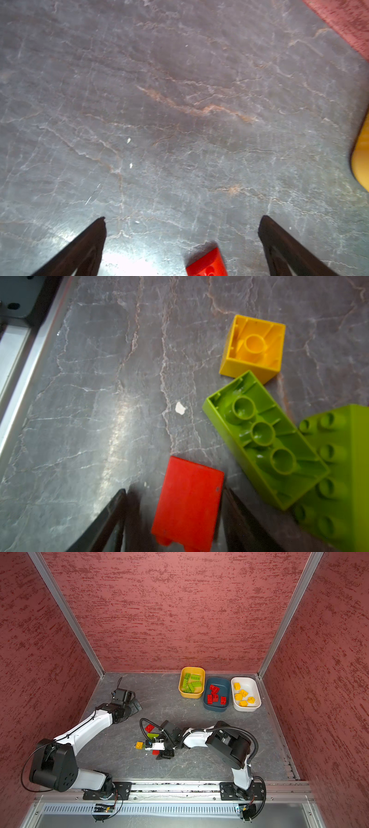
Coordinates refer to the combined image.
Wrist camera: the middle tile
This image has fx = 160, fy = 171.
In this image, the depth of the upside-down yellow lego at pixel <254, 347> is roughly 107 millimeters.
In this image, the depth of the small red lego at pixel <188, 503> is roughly 85 millimeters.
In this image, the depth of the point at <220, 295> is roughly 137 millimeters.
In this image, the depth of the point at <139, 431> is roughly 108 millimeters.
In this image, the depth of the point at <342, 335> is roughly 132 millimeters.
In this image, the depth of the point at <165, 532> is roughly 82 millimeters.
